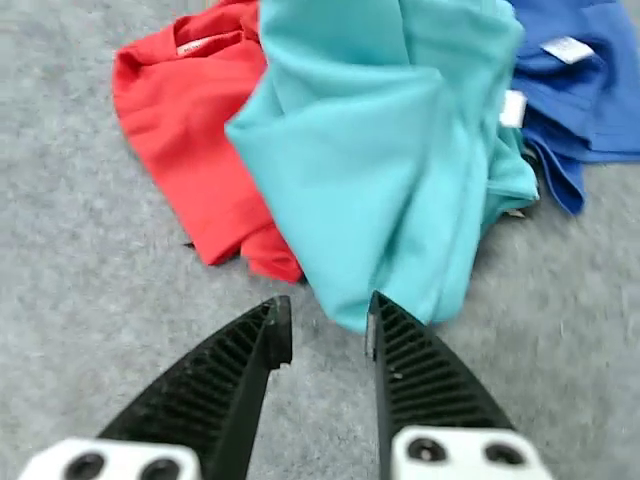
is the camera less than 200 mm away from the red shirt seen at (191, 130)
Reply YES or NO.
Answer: NO
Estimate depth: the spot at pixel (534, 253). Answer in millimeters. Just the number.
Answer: 251
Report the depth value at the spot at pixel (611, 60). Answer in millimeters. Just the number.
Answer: 267
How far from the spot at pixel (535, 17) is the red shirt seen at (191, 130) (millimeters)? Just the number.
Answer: 208
